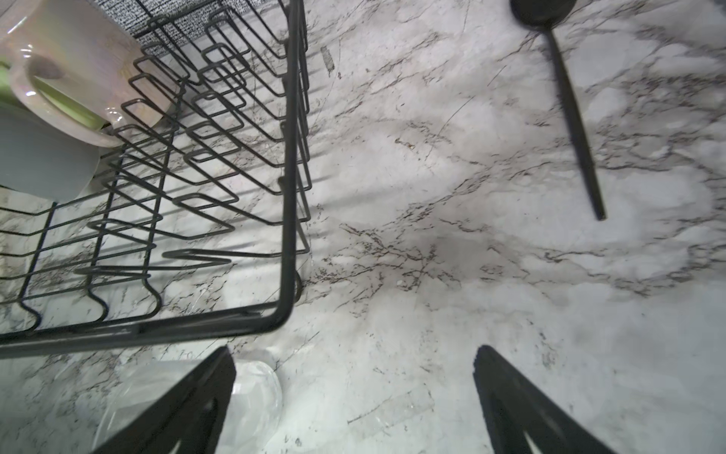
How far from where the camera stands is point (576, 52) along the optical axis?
0.200 meters

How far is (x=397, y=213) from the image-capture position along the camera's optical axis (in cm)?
20.4

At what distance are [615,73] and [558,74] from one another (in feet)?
0.119

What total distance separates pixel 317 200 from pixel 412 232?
0.296 ft

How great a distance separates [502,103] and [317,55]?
20.3 centimetres

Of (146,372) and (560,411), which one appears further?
(146,372)

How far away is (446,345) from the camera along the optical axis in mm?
167

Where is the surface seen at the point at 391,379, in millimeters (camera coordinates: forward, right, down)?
(171, 25, 100)

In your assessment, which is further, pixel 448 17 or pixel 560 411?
pixel 448 17

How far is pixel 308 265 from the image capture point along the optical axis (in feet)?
0.703

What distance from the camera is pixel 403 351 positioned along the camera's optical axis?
173 millimetres

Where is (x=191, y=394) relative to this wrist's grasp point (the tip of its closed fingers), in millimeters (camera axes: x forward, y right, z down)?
(-23, -47, -4)

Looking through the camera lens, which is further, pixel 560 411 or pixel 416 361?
pixel 416 361

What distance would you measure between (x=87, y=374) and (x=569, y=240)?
434 mm

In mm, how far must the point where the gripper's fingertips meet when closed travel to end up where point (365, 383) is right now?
96

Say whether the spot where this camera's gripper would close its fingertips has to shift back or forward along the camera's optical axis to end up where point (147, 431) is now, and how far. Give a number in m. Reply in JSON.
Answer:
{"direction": "back", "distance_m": 0.035}

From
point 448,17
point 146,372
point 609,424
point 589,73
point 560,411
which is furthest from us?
point 448,17

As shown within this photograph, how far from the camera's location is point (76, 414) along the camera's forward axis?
0.786 ft

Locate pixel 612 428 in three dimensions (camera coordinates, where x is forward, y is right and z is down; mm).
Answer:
(133, 136, 102)

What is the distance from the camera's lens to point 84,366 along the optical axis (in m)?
0.255

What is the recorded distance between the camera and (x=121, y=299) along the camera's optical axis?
0.268 m

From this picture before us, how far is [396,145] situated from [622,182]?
15.5cm

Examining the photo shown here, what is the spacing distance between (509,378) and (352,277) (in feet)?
0.434

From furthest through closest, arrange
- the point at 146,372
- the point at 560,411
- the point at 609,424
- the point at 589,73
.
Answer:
the point at 146,372
the point at 589,73
the point at 609,424
the point at 560,411

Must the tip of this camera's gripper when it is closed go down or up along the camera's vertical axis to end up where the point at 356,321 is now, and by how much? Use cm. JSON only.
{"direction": "down", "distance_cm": 1.9}

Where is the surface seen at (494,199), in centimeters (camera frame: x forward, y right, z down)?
(18.5, 10.3, -1.4)

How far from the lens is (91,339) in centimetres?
10.4
